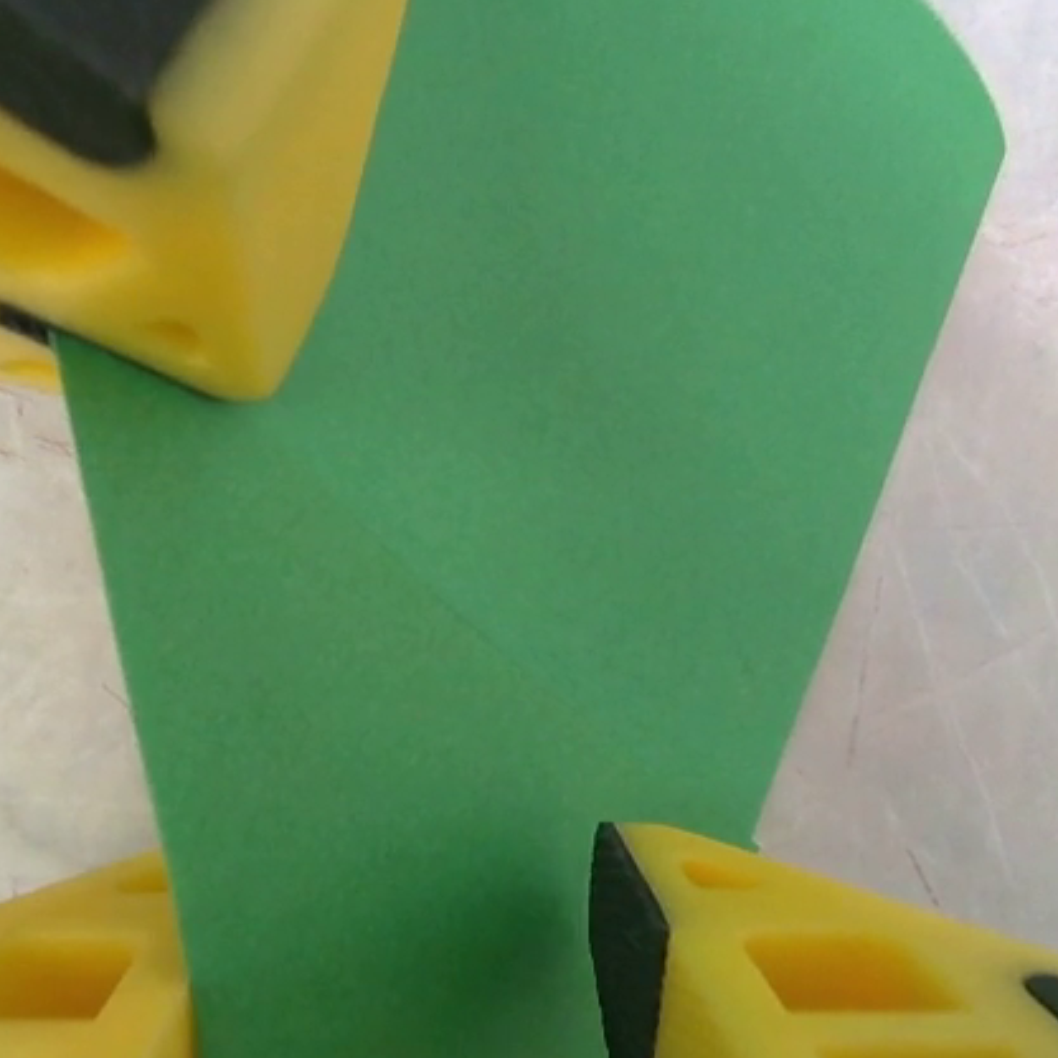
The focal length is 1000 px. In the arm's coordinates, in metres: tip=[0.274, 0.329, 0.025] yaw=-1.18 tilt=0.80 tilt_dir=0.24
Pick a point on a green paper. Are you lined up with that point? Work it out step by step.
Green paper: at (468, 600)
Going straight down, the gripper lands at: (440, 876)
Gap right in the picture ≈ 0.004 m
Gap up in the picture ≈ 0.028 m
Picture right, in the arm's axes = (cos(yaw), sin(yaw)) = (cos(-1.18), sin(-1.18)) = (0.381, -0.925)
Picture up, in the arm's axes = (-sin(yaw), cos(yaw)) = (0.925, 0.381)
Move = gap right · picture right + gap up · picture up = 0.004 · (0.381, -0.925) + 0.028 · (0.925, 0.381) = (0.027, 0.007) m
New position = tip + move = (0.274, 0.329) + (0.027, 0.007) = (0.301, 0.336) m
Distance to move = √(0.027² + 0.007²) = 0.028 m
Lined up (within 0.02 m)? 0.028 ≥ 0.02, so no
